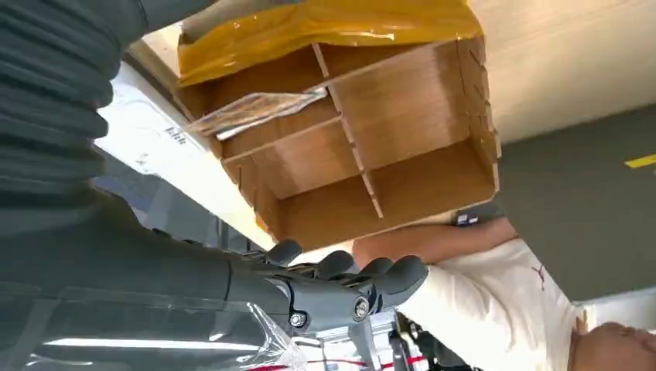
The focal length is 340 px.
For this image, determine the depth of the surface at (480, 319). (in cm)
About 58.6 cm
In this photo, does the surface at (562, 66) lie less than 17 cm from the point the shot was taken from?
No
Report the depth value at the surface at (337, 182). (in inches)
About 12.8 in
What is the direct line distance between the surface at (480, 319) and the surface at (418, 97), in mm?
About 477 mm
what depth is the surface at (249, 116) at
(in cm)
About 23.3 cm
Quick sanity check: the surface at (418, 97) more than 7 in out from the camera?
Yes
